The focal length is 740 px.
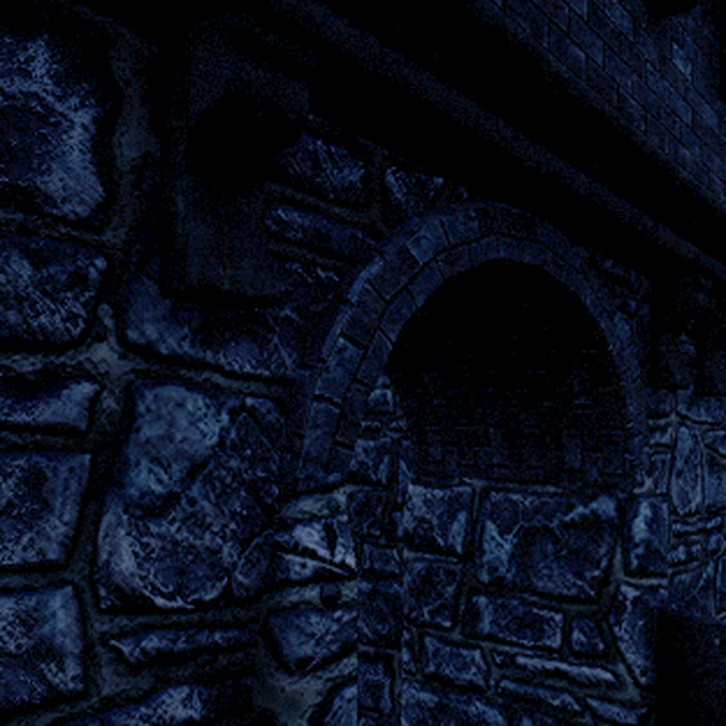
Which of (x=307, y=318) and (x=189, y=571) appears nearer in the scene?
(x=189, y=571)

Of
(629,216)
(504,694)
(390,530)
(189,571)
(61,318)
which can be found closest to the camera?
(61,318)

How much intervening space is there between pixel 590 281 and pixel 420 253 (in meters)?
1.65

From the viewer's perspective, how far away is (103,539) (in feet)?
8.15

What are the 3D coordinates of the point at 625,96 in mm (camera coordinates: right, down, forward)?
(1506, -1500, 4214)

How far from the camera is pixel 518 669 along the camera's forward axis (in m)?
5.58

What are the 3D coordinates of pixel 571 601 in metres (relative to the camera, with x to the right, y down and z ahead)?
(1.59, 1.83, 5.31)

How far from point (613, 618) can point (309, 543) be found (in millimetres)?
3204

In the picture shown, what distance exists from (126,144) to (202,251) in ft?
1.32

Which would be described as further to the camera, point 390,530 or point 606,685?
point 390,530

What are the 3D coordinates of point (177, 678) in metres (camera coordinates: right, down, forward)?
(-0.62, 1.09, 2.61)

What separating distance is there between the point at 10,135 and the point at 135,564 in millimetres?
1309

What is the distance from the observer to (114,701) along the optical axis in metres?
2.46

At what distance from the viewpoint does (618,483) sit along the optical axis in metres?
5.14

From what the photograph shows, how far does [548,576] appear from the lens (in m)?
5.48

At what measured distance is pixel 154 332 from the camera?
2.67 metres

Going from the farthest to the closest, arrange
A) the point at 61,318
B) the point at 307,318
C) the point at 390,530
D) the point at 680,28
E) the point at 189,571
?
the point at 390,530, the point at 680,28, the point at 307,318, the point at 189,571, the point at 61,318

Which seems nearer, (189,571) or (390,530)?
(189,571)

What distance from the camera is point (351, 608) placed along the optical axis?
290 centimetres

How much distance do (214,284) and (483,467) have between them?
3.88 metres

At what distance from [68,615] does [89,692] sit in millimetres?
257

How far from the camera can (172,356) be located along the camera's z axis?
2.70 metres

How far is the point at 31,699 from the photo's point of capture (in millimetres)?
2298
